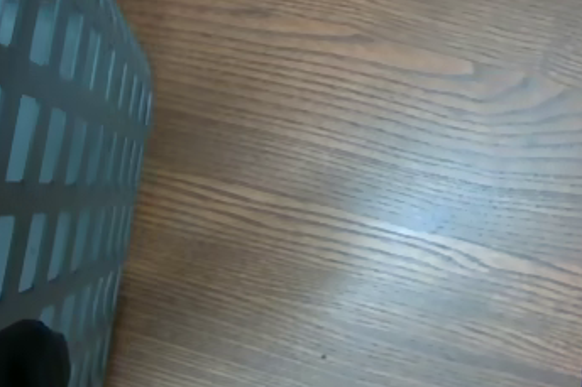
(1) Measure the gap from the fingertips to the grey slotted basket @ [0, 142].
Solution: 101mm.
